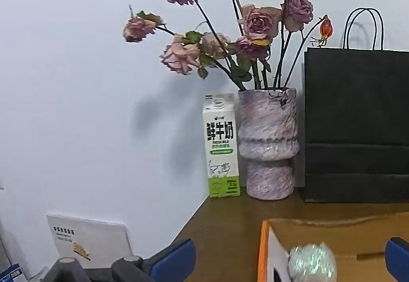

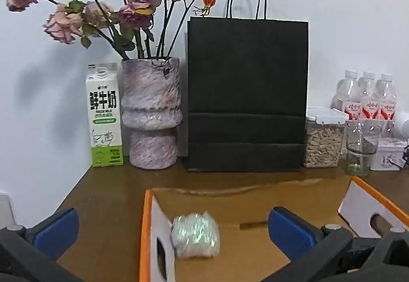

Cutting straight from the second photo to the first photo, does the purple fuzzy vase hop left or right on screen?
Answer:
right
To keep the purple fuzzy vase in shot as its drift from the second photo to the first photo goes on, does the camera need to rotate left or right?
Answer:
right
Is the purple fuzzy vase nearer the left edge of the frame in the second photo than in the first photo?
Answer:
yes
